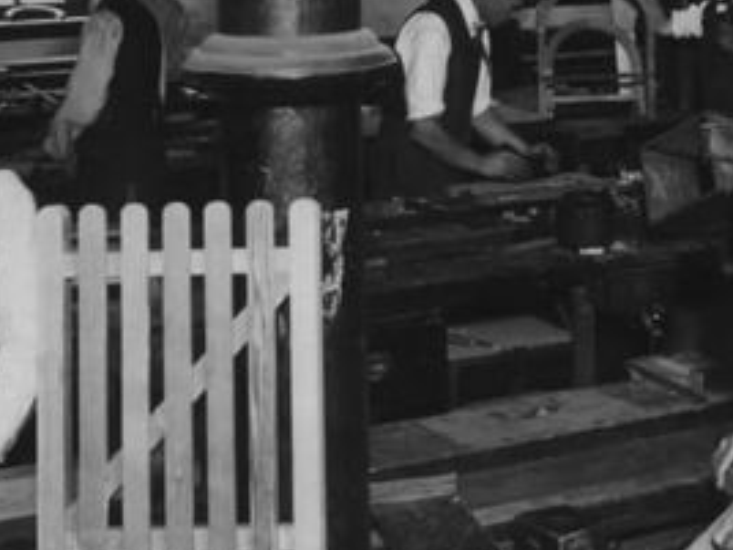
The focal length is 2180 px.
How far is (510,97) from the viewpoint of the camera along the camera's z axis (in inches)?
492

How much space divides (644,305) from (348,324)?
3030 millimetres

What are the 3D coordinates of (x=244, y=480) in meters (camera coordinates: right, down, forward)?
(-0.25, 0.43, 4.61)

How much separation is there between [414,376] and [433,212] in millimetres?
1164

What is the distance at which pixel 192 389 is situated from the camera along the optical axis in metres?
3.75

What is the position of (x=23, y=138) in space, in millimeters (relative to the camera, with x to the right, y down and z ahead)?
(-1472, -592, 9547)

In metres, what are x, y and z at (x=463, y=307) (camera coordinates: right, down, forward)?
(0.32, 0.11, 7.29)

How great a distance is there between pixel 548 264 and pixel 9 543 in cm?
280

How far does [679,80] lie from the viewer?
11203 millimetres

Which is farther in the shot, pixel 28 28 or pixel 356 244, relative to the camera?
pixel 28 28

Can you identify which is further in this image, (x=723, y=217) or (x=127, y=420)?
(x=723, y=217)

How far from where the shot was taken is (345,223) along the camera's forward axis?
3.85 meters

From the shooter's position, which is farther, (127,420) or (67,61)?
(67,61)

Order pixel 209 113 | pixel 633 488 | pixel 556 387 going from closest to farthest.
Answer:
pixel 633 488, pixel 556 387, pixel 209 113

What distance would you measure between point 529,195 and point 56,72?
5.17 metres

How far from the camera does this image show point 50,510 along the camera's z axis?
383cm

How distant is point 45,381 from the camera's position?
378 centimetres

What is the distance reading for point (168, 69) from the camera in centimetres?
1008

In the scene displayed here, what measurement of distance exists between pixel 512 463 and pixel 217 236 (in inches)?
50.9

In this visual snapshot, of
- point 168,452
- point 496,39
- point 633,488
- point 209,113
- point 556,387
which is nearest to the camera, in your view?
point 168,452

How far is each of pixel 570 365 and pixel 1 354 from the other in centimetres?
283

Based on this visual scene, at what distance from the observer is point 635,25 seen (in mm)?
10800

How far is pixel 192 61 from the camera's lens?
3.77 metres
